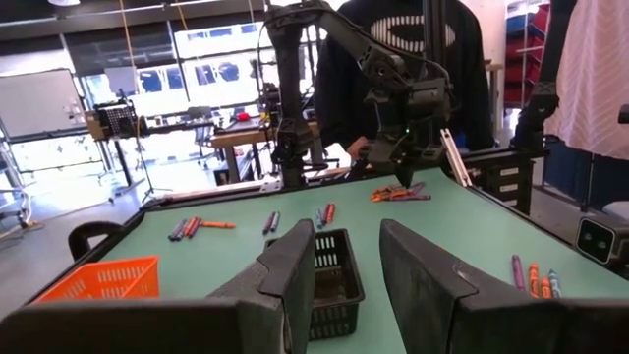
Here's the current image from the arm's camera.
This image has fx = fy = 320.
Depth to the black slotted plastic bin located at x=335, y=269, please. No need to be exact. Tell me briefly. 445 mm or so.
Robot, how far are your fingertips from the teal crayon located at x=553, y=278? No need to be exact. Tell me briefly. The gap is 404 mm.
sideways offset the orange crayon located at x=534, y=270 vs gripper
No need to be exact. Tell me briefly. Approximately 259 mm right.
From the fingertips, how far forward (along the gripper axis) is the orange crayon located at x=534, y=270? No need to be exact. Tell me briefly. About 236 mm.
